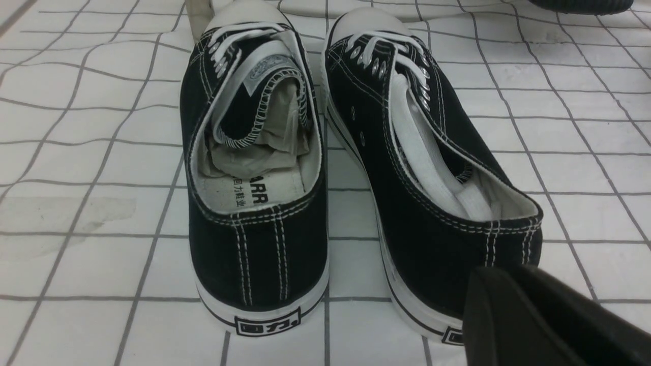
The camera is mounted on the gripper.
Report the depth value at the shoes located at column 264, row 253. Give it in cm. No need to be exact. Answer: About 18 centimetres
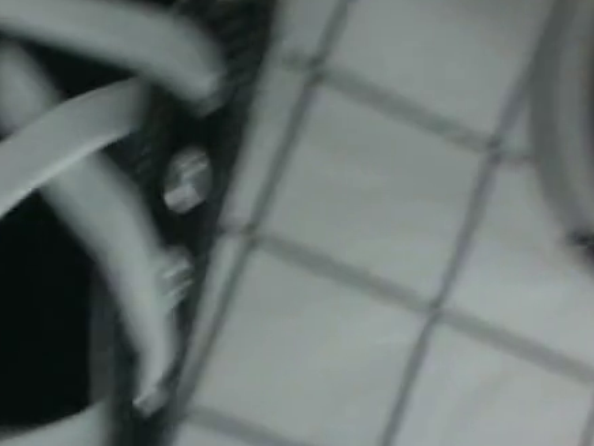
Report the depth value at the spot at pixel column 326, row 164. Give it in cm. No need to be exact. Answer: About 28 centimetres
